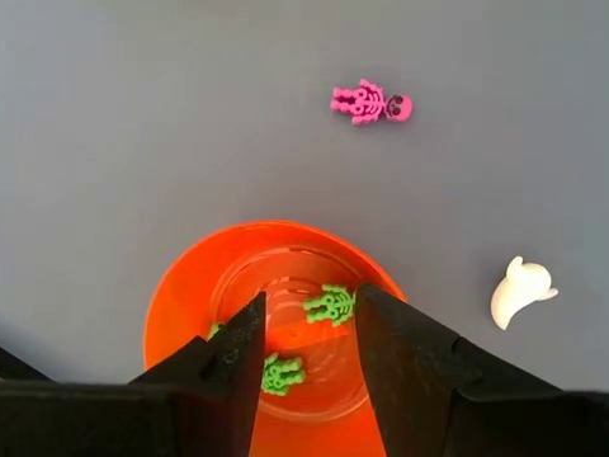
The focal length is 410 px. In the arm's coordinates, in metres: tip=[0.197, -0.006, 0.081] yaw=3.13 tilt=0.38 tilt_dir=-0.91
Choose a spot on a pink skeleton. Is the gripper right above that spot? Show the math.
Pink skeleton: pixel (369, 104)
Spot straight below the gripper: (327, 263)
Error right in the picture ~ 0.018 m
Error up in the picture ~ 0.070 m
Picture right, in the arm's axes = (cos(yaw), sin(yaw)) = (cos(3.13), sin(3.13)) = (-1.000, 0.012)
Picture up, in the arm's axes = (-sin(yaw), cos(yaw)) = (-0.012, -1.000)
Move = error right * picture right + error up * picture up = 0.018 * (-1.000, 0.012) + 0.070 * (-0.012, -1.000) = (-0.019, -0.070) m
Target = tip + move = (0.197, -0.006) + (-0.019, -0.070) = (0.178, -0.076) m
Distance to move = sqrt((-0.019)**2 + (-0.070)**2) = 0.073 m
Lined up (within 0.02 m)? 0.073 >= 0.02, so no
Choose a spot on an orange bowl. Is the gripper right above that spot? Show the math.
Orange bowl: pixel (176, 311)
Spot straight below the gripper: (327, 263)
Error right in the picture ~ -0.067 m
Error up in the picture ~ -0.022 m
Picture right, in the arm's axes = (cos(yaw), sin(yaw)) = (cos(3.13), sin(3.13)) = (-1.000, 0.012)
Picture up, in the arm's axes = (-sin(yaw), cos(yaw)) = (-0.012, -1.000)
Move = error right * picture right + error up * picture up = -0.067 * (-1.000, 0.012) + (-0.022) * (-0.012, -1.000) = (0.067, 0.021) m
Target = tip + move = (0.197, -0.006) + (0.067, 0.021) = (0.264, 0.015) m
Distance to move = sqrt(0.067**2 + 0.021**2) = 0.070 m
Lined up (within 0.02 m)? 0.070 >= 0.02, so no
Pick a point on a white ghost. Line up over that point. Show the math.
White ghost: pixel (519, 290)
Spot straight below the gripper: (327, 263)
Error right in the picture ~ 0.080 m
Error up in the picture ~ -0.008 m
Picture right, in the arm's axes = (cos(yaw), sin(yaw)) = (cos(3.13), sin(3.13)) = (-1.000, 0.012)
Picture up, in the arm's axes = (-sin(yaw), cos(yaw)) = (-0.012, -1.000)
Move = error right * picture right + error up * picture up = 0.080 * (-1.000, 0.012) + (-0.008) * (-0.012, -1.000) = (-0.080, 0.009) m
Target = tip + move = (0.197, -0.006) + (-0.080, 0.009) = (0.117, 0.003) m
Distance to move = sqrt((-0.080)**2 + 0.009**2) = 0.081 m
Lined up to begin with (within 0.02 m)? 0.081 >= 0.02, so no
